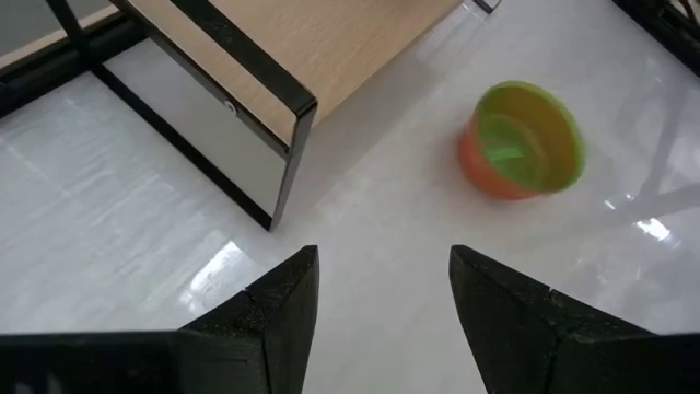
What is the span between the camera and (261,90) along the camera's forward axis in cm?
16.1

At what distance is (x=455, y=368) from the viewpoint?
0.301m

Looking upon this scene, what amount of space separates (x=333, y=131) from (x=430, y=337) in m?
0.208

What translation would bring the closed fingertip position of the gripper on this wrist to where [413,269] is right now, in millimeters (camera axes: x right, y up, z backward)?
(45, -43, -212)

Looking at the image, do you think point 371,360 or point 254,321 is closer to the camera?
point 254,321

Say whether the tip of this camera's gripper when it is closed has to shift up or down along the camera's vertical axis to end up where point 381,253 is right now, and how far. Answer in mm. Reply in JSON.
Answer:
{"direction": "down", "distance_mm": 28}

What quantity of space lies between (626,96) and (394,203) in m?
0.426

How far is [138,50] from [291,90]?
26.2cm

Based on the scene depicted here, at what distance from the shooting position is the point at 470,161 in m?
0.367

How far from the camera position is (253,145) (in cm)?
31.1

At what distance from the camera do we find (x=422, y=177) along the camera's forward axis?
0.358m

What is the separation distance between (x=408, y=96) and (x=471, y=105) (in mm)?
82

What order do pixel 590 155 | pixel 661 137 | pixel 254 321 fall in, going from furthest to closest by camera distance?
pixel 661 137 > pixel 590 155 > pixel 254 321

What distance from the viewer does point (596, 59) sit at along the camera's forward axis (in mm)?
521

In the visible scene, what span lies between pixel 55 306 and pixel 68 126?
0.447 ft

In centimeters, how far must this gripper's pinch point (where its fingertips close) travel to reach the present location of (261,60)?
8.6

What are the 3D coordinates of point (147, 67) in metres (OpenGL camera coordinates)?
(-0.179, 0.117, -0.307)

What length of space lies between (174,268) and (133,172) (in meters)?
0.084

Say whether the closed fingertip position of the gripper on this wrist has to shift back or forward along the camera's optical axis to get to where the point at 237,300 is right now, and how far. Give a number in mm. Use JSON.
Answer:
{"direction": "back", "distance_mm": 40}

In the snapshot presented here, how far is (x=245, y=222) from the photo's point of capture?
0.950ft

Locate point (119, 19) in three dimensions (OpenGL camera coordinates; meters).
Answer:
(-0.198, 0.155, -0.299)

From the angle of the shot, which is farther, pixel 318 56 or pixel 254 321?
pixel 318 56

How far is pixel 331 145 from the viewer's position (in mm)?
340

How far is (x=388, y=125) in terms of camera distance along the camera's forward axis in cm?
36.8

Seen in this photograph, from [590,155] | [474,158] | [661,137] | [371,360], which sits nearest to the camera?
[371,360]

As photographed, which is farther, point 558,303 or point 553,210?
point 553,210

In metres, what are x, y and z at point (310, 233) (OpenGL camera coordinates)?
(-0.037, -0.028, -0.304)
